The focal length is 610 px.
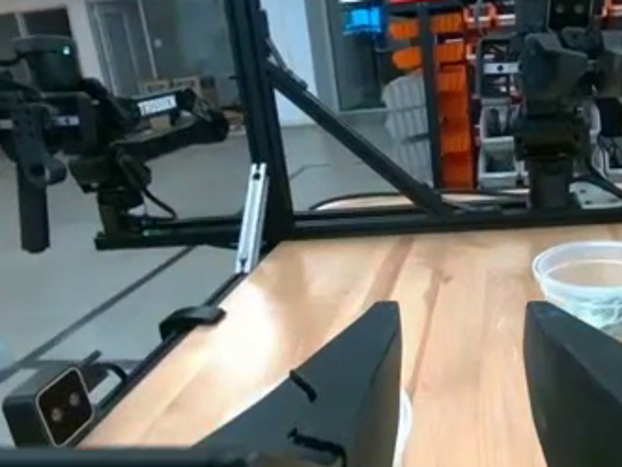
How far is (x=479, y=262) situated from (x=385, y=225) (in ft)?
0.560

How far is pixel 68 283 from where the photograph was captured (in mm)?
3367

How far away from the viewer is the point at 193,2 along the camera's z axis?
522.9cm

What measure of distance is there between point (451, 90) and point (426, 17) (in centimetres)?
32.2

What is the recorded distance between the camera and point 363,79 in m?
5.237

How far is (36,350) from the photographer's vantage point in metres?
2.621

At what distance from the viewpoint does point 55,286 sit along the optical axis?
10.934ft

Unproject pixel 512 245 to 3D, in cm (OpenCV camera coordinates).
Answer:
(23.6, 1.4, 68.1)

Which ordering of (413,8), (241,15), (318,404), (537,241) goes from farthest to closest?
(413,8) > (241,15) > (537,241) > (318,404)

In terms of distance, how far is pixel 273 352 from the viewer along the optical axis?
1.761ft

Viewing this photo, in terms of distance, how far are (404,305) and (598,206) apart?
12.18 inches

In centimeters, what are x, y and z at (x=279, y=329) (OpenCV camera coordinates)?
(-2.7, 9.0, 57.6)

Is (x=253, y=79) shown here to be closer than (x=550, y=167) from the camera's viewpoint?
No

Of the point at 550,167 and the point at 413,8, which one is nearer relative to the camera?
the point at 550,167

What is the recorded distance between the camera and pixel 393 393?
9.1 cm

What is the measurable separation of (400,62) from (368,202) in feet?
6.307

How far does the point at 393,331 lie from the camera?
9.1cm

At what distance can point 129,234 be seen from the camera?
0.898 metres

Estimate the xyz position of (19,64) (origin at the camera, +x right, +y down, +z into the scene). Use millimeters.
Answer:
(-357, -211, 804)

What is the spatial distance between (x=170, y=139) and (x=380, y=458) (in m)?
0.851

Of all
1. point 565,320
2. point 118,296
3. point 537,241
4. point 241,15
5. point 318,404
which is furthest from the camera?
point 118,296

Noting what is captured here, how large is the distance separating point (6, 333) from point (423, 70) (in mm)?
2135

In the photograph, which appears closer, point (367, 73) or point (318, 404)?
point (318, 404)
